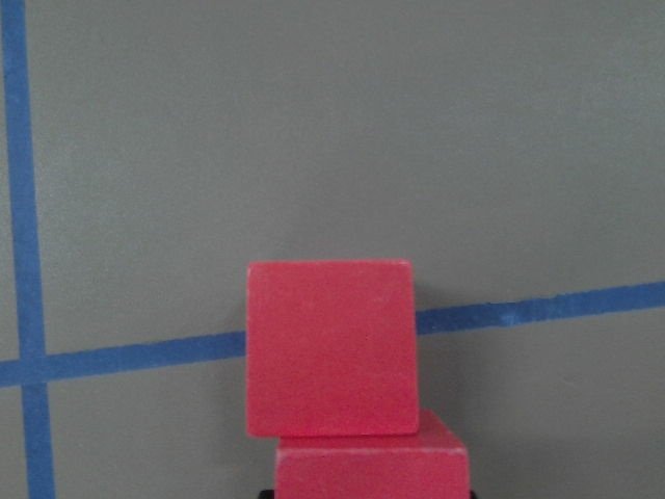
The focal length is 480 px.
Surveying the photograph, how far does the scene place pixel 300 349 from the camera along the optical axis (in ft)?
0.462

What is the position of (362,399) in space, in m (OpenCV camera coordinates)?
(0.009, 0.043, 0.139)

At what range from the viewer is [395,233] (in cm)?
19.3

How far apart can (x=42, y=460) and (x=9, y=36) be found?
0.170 metres

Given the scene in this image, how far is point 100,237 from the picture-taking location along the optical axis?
19.1cm

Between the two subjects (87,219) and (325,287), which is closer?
(325,287)

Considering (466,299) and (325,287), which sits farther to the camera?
(466,299)

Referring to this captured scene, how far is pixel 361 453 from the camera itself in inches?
5.12

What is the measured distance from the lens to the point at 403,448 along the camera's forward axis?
0.430ft

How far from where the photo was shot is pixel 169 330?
0.187 meters

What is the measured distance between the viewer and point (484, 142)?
198 millimetres

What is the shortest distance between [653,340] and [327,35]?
0.591ft

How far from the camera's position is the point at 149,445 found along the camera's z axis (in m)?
0.183

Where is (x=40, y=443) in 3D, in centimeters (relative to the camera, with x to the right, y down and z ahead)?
(-11.1, 7.3, 18.2)

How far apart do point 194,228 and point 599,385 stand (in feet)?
0.559

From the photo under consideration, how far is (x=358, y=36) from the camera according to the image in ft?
0.662

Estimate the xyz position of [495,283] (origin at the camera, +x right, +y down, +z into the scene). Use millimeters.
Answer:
(65, 13, 192)

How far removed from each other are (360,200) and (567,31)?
0.115m

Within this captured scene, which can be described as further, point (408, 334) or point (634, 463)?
point (634, 463)

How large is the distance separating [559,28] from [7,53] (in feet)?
0.757

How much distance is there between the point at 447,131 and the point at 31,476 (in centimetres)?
21.0
